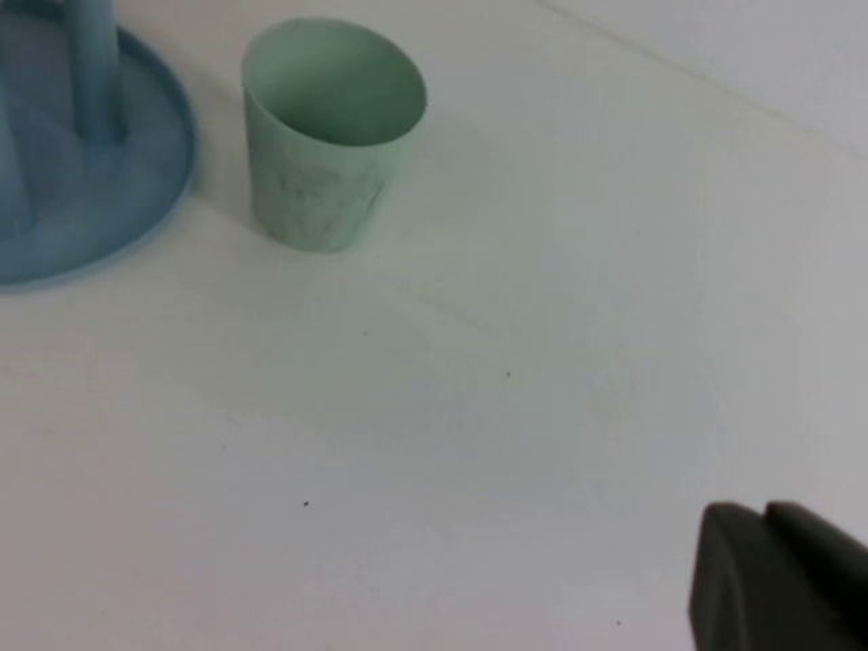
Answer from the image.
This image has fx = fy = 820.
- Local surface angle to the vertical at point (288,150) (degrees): 6
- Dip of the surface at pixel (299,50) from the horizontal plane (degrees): 78
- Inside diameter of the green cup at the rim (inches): 2.9
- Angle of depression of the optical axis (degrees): 53
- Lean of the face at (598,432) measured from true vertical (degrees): 90
